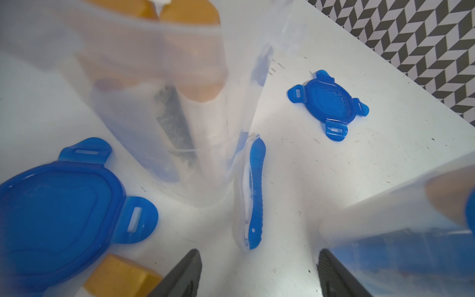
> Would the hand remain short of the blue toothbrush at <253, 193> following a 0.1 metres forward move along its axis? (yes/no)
no
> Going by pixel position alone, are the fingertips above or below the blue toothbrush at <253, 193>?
below
